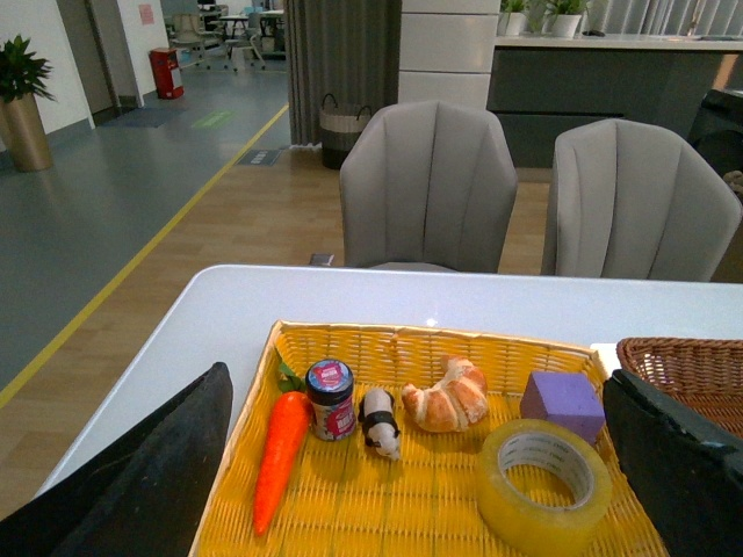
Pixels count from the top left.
Moving straight along its axis, the tool tip reaches the level of the tape at pixel [538, 528] after 14.5 cm.
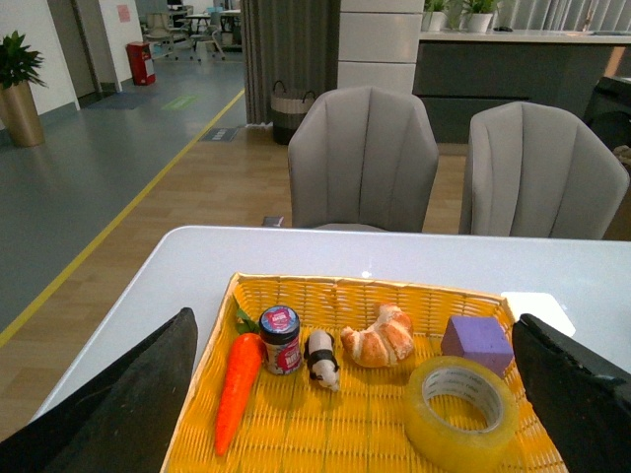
Moving straight along its axis, the tool tip reaches the level of the tape at pixel [458, 450] after 14.4 cm.
